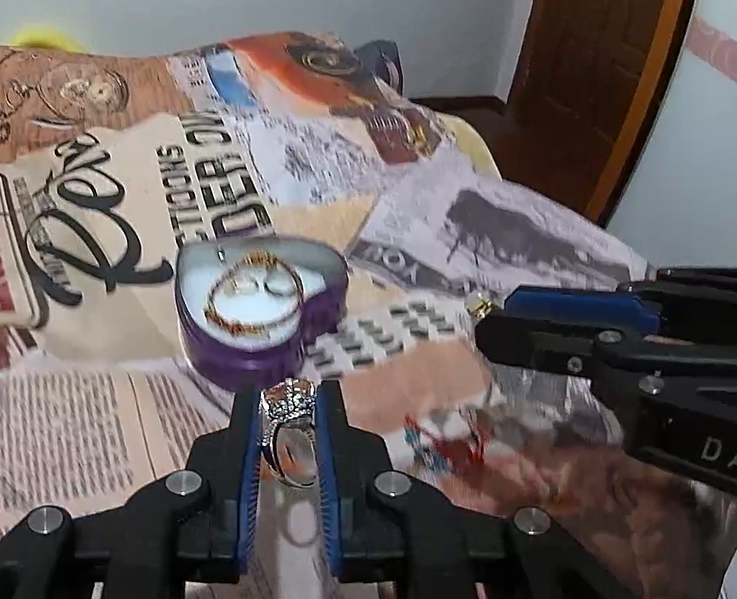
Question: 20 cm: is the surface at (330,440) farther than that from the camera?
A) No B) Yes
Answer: A) No

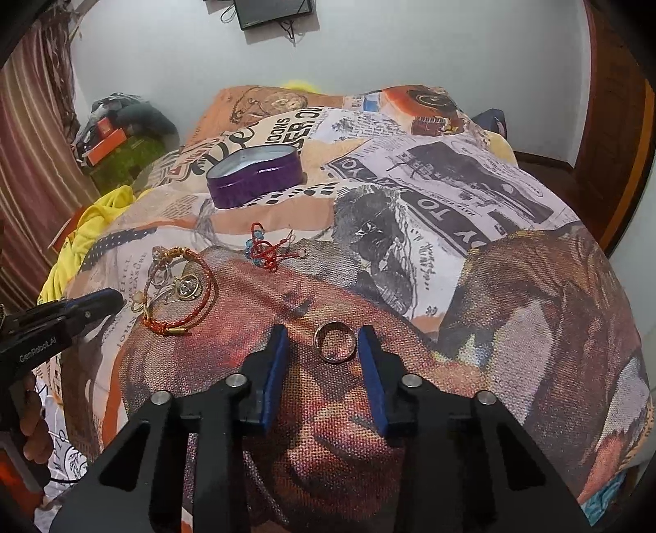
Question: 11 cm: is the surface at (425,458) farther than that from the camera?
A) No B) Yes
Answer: A) No

